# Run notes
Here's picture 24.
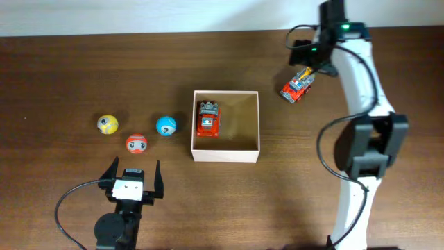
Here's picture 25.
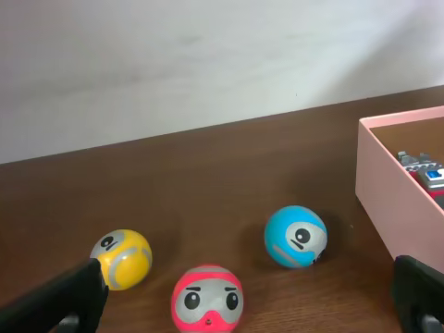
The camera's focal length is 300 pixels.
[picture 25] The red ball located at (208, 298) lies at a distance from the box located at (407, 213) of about 17.4 cm.
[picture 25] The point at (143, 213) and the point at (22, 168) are 35.4 cm apart.
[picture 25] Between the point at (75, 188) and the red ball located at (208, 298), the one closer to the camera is the red ball located at (208, 298).
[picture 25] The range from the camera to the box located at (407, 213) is 23.4 cm.
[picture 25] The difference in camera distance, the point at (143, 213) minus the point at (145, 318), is 13.8 cm.
